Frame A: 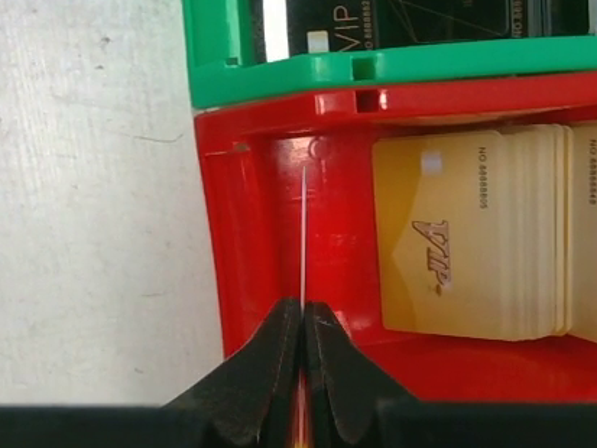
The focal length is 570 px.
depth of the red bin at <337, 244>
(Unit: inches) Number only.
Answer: 10.1
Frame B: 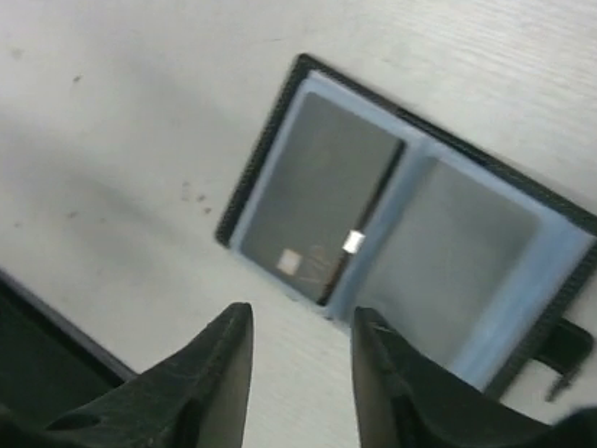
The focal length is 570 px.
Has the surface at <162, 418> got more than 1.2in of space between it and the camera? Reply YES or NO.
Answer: YES
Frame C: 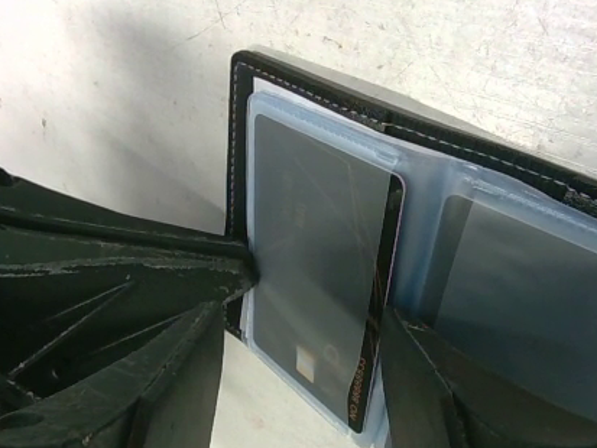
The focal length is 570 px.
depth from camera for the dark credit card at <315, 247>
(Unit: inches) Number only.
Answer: 6.4
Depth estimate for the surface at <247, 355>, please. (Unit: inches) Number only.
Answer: 8.6
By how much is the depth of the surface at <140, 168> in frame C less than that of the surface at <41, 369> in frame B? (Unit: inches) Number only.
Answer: 5.8
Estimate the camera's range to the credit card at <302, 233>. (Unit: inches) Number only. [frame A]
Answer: 9.9
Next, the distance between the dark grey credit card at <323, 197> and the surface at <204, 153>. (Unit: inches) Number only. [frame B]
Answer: 2.9
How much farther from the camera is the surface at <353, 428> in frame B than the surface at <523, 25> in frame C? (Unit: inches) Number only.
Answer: 6.5
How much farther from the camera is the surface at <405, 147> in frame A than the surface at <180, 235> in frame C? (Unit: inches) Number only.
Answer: 2.5
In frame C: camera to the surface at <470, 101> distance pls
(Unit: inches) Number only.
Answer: 5.0
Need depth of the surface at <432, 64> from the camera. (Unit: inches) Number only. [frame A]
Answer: 6.9
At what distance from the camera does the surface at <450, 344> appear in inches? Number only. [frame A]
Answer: 9.8
